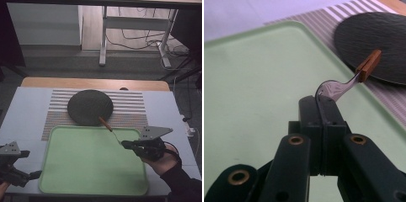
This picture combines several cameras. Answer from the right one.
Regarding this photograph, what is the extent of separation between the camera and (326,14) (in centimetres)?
41.7

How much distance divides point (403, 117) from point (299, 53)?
0.642ft

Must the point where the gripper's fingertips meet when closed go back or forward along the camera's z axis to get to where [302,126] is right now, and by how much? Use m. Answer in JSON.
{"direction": "back", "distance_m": 0.030}

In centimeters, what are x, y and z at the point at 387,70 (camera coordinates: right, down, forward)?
(13.3, -4.9, 29.8)

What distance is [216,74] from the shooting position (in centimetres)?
29.1

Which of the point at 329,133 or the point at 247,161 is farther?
the point at 247,161

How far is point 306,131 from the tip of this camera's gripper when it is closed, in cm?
3.2

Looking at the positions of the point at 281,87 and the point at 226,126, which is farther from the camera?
the point at 281,87

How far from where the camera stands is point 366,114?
0.827 feet

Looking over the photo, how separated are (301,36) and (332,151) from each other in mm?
317

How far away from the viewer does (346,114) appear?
0.25m

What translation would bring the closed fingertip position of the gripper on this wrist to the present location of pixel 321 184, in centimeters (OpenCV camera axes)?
(1.3, 8.4, 8.4)

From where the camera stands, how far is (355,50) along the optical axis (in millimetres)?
327

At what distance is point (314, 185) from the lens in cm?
19.6

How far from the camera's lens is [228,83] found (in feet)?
0.92

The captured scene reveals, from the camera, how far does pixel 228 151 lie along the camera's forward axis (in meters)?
0.21

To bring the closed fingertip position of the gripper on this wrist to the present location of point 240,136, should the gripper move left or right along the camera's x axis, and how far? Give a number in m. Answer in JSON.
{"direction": "left", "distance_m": 0.086}

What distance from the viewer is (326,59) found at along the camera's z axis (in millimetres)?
320

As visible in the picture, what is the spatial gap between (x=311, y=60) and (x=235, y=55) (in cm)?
13.5

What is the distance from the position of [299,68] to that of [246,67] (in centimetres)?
8.9

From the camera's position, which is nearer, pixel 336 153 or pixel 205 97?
pixel 336 153

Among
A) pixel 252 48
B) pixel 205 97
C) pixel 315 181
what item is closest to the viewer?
pixel 315 181

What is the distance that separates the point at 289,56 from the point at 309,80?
68 mm

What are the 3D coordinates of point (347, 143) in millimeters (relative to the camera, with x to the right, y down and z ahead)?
(16, 16, 72)

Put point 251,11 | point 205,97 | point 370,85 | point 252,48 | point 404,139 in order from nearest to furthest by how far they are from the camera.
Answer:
1. point 404,139
2. point 205,97
3. point 370,85
4. point 252,48
5. point 251,11

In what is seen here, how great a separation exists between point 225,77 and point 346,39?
0.23m

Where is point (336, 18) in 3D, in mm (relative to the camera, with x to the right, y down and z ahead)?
(70, -183, 409)
